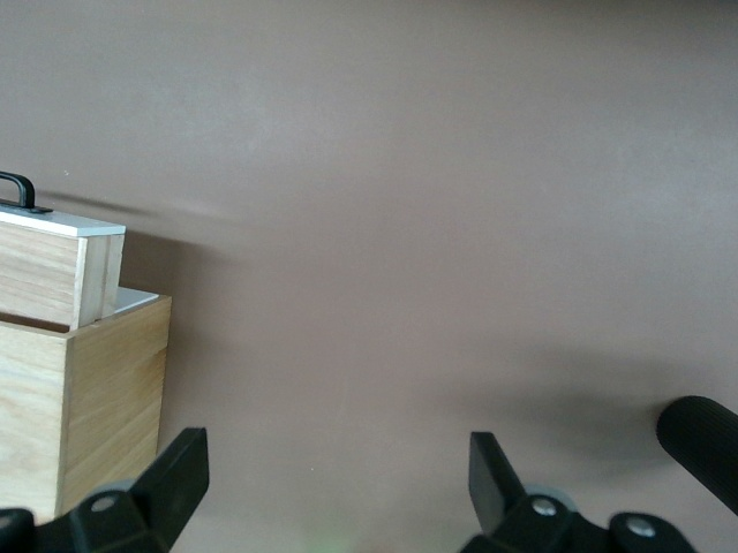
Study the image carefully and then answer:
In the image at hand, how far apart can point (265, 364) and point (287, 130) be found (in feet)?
1.064

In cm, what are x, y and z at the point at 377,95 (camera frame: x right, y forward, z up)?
(0.7, 56.6, 23.4)

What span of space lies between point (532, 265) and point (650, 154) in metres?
0.200

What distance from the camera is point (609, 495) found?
0.641 metres

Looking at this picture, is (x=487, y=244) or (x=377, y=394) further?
(x=377, y=394)

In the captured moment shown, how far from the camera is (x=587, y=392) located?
0.617 m

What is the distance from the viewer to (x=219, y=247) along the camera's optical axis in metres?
0.612

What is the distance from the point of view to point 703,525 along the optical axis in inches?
25.21

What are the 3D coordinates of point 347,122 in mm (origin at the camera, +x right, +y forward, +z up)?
(-31, 574, 201)

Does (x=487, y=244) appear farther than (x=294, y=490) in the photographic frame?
No

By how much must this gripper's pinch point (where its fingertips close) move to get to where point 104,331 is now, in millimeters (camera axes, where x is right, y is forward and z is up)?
(-283, 323, 2)

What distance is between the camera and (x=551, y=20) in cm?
54.0

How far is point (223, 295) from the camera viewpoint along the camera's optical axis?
0.624 metres

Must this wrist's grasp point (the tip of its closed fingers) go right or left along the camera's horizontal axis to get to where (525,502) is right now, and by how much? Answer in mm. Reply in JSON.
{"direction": "right", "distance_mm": 48}

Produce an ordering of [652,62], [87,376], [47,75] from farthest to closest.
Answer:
1. [47,75]
2. [652,62]
3. [87,376]

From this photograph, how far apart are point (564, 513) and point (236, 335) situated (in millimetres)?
582

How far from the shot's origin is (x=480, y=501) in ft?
0.429

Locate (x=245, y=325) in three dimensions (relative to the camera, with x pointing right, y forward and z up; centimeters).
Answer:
(-17.9, 63.0, -6.7)

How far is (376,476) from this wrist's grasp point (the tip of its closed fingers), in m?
0.547

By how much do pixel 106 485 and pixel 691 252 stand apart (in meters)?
0.799

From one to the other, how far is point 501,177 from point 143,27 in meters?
0.500

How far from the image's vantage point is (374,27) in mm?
553

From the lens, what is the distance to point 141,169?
0.600m

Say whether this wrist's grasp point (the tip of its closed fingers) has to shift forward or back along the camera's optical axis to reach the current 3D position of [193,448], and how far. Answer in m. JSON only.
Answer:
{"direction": "back", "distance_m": 0.026}

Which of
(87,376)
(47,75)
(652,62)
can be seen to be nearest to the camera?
(87,376)

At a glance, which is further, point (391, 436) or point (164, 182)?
point (391, 436)

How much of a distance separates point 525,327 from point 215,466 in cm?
50.1
